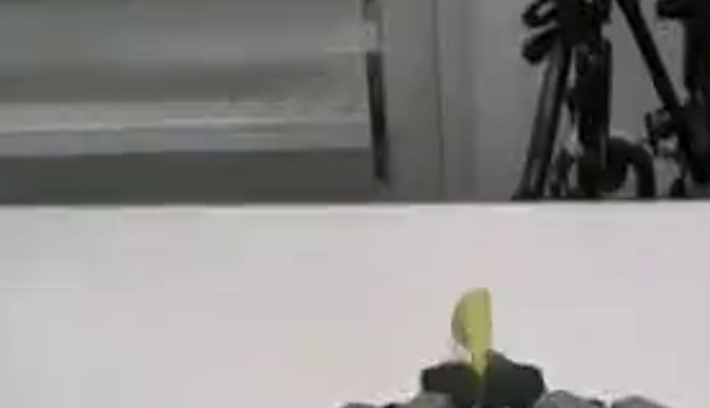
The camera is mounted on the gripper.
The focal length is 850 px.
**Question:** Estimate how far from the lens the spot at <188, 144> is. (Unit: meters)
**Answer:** 1.10 m.

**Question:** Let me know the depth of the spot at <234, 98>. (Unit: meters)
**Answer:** 1.25 m.

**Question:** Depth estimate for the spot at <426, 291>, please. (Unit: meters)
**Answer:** 0.47 m.

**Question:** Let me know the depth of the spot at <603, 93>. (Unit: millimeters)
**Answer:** 999 mm.

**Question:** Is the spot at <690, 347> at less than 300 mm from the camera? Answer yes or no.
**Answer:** No.

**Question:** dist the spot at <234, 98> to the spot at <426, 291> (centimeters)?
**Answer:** 83 cm.

